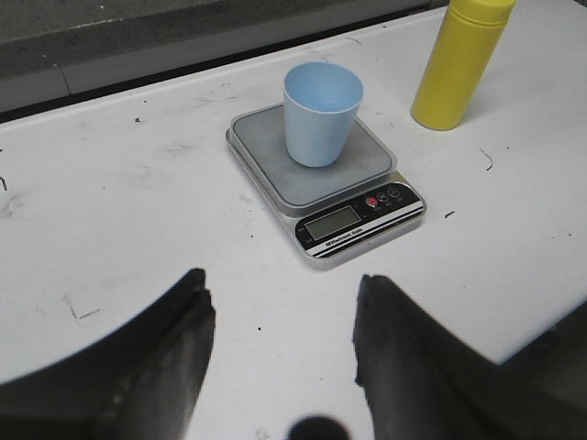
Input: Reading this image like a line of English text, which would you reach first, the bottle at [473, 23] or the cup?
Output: the cup
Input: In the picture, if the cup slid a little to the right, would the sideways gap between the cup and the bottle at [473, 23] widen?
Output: no
